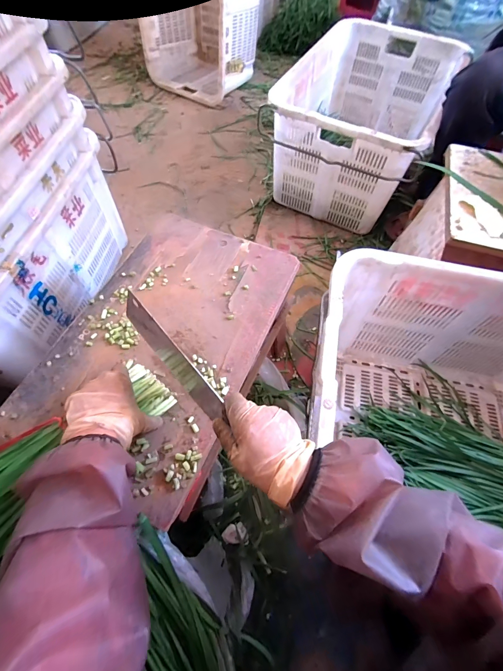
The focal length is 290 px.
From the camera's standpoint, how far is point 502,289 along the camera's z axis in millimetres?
580

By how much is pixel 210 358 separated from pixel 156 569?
284 mm

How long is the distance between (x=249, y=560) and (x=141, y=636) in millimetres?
425

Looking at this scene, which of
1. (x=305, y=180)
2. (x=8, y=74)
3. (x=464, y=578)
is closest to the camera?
(x=464, y=578)

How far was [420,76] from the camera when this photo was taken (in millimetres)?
1077

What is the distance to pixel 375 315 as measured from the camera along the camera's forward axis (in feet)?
2.346

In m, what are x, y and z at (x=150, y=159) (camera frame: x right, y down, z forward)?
(-0.432, -0.752, 1.246)

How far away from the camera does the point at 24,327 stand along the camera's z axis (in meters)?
0.646

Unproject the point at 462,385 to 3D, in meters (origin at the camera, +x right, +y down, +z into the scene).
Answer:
(0.597, 0.142, 0.826)

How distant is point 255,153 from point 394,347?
1.019m

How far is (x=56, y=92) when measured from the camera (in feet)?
2.008

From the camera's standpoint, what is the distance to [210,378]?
45.9 cm

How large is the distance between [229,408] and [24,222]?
1.991 feet

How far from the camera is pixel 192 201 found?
1.165 metres

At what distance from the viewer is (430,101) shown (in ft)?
3.608

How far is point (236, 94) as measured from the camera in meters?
1.449

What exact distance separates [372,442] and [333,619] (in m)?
0.564

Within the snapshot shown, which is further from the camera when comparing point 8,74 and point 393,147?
point 393,147

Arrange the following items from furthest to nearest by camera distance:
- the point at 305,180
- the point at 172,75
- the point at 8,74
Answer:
the point at 172,75 → the point at 305,180 → the point at 8,74

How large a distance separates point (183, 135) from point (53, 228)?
3.081ft

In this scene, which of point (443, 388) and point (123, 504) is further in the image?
point (443, 388)

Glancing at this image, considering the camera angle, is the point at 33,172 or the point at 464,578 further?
the point at 33,172

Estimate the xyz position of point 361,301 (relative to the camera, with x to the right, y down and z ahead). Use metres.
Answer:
(0.255, -0.079, 0.679)
